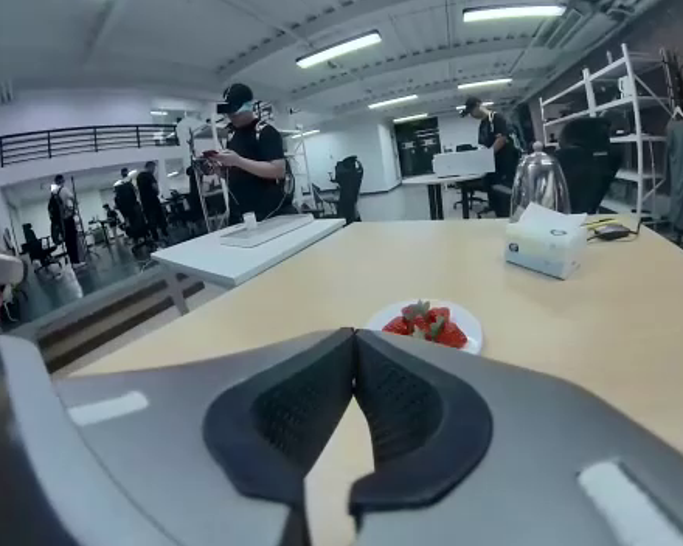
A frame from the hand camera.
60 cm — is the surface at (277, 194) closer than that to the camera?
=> no
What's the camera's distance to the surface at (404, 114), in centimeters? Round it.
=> The camera is 410 cm from the surface at (404, 114).
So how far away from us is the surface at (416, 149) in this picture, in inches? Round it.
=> I'd say 173 in.
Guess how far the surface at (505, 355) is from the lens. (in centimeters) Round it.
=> Estimated at 24 cm.
